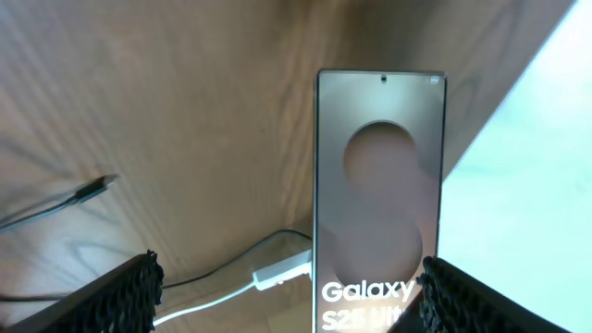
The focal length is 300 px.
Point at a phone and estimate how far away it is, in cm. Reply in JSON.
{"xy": [379, 107], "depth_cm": 16.5}
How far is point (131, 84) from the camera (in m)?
0.204
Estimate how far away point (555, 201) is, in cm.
42.0
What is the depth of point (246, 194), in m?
0.363
